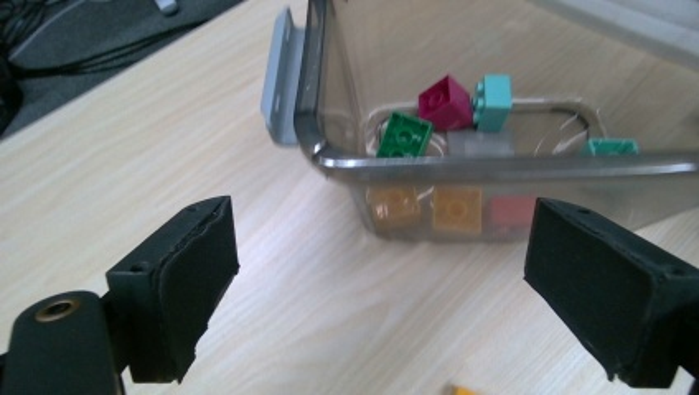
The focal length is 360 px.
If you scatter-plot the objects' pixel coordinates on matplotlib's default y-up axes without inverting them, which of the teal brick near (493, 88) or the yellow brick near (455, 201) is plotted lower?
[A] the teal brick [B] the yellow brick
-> [A] the teal brick
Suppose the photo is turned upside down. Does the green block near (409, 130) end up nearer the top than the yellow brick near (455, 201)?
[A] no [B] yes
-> [A] no
